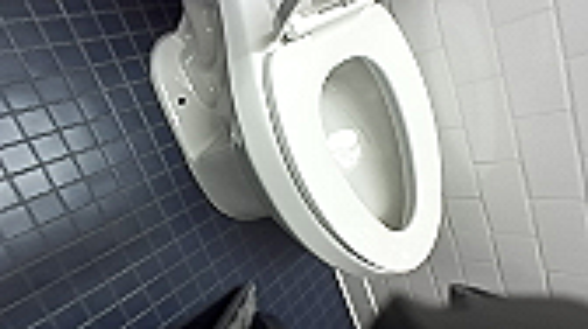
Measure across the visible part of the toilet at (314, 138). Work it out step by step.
Real size ≈ 56.8 cm
Edge pixels: (176, 138), (435, 138)
Apparent size = 435 − 176 = 259 px
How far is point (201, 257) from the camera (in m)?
0.776
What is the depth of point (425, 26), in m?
0.570
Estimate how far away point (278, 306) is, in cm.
90.9
